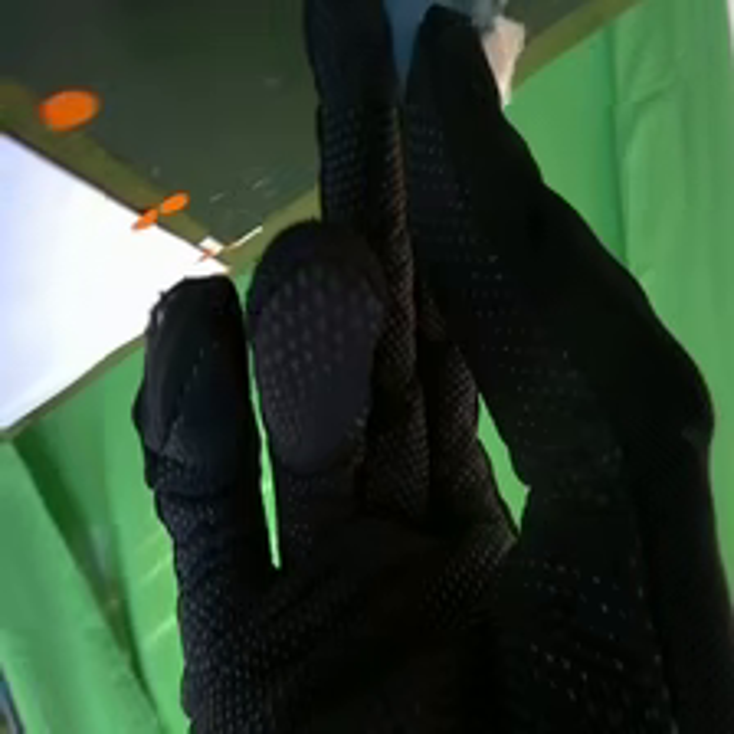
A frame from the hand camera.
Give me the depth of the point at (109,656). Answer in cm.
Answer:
73.8 cm.
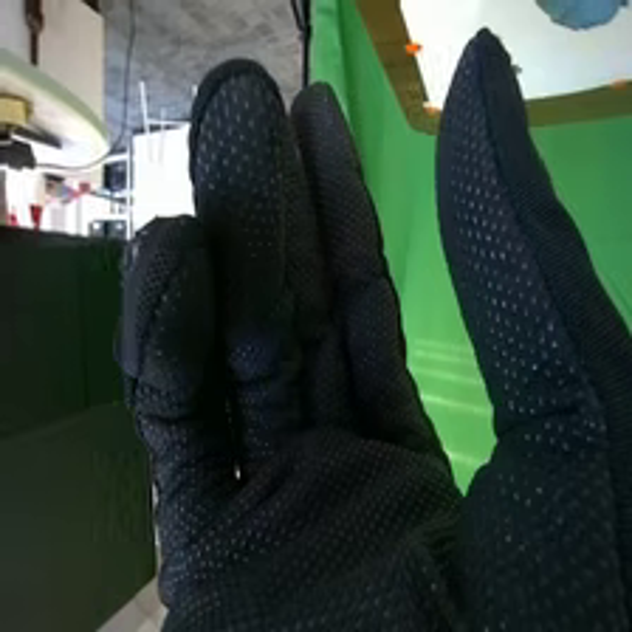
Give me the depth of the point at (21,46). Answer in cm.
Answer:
143.0 cm.
